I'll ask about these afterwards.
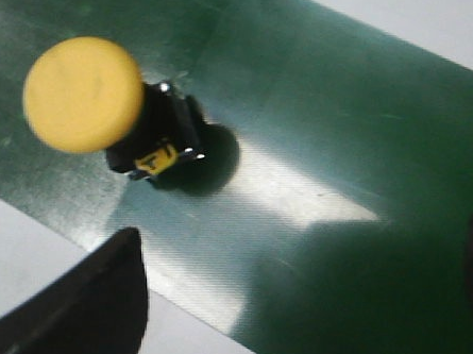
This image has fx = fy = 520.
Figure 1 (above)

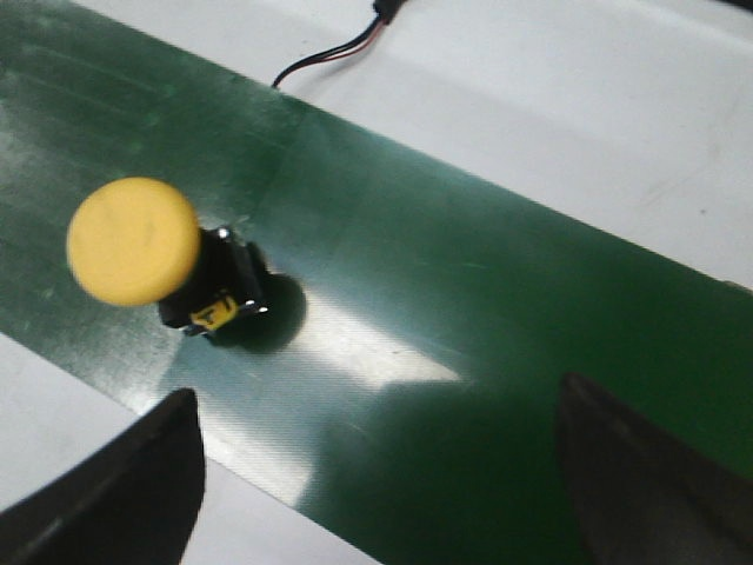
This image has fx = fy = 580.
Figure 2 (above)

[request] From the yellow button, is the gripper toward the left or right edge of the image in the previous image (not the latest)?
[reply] Right.
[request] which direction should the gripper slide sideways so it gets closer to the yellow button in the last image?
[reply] Left.
